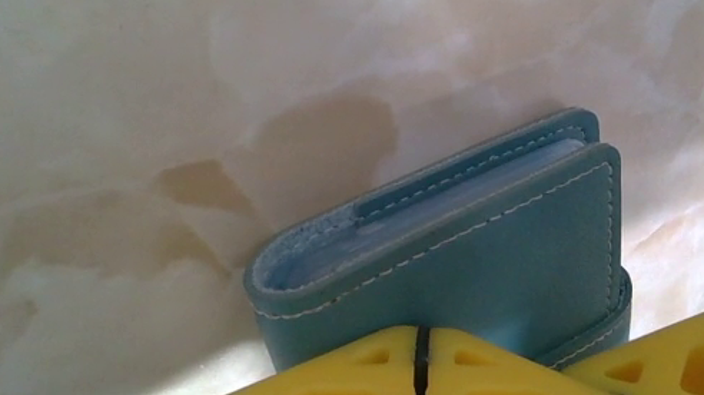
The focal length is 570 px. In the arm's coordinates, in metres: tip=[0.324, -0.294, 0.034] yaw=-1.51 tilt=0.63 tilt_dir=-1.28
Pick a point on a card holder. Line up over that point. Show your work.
Card holder: pixel (462, 239)
Going straight down, the gripper lands at: (364, 302)
Error right in the image ≈ 0.007 m
Error up in the image ≈ 0.020 m
Image right, in the arm's axes = (cos(yaw), sin(yaw)) = (cos(-1.51), sin(-1.51)) = (0.061, -0.998)
Image up, in the arm's axes = (-sin(yaw), cos(yaw)) = (0.998, 0.061)
Move = error right × image right + error up × image up = 0.007 × (0.061, -0.998) + 0.020 × (0.998, 0.061) = (0.020, -0.006) m
Goal = tip + move = (0.324, -0.294) + (0.020, -0.006) = (0.344, -0.300) m
Length of the move = √(0.020² + (-0.006)²) = 0.021 m
Already lined up (within 0.02 m)? 0.021 ≥ 0.02, so no
